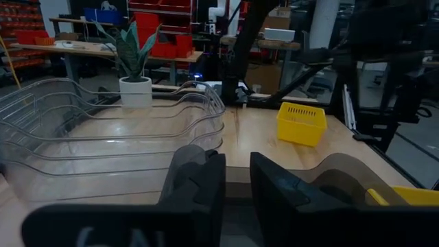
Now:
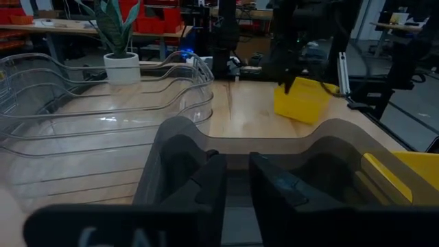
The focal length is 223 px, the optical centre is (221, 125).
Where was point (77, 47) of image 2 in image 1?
[92, 67]
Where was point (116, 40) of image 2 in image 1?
[132, 65]
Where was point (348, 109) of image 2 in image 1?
[353, 140]
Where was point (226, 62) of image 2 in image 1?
[234, 89]
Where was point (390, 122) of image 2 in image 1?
[397, 154]
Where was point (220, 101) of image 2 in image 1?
[228, 128]
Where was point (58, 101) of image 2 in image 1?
[76, 119]
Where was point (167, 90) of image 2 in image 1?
[178, 116]
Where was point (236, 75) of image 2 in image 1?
[244, 102]
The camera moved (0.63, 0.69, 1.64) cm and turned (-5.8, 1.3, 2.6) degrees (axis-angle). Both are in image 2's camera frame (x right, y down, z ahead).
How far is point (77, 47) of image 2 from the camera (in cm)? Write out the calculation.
In image 1: (92, 67)
Lens distortion: small
With the camera's turn undone = (92, 67) rotated by (5.8, -1.3, -2.6) degrees = (78, 48)
Parallax in x = 78 - 77 = 1 px, too small to triangulate
Depth by eye: about 355.6 cm
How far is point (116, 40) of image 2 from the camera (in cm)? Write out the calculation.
In image 1: (132, 65)
Lens distortion: small
With the camera's turn undone = (132, 65) rotated by (5.8, -1.3, -2.6) degrees = (120, 44)
Parallax in x = 120 - 116 = 4 px, too small to triangulate
Depth by eye: about 65.7 cm
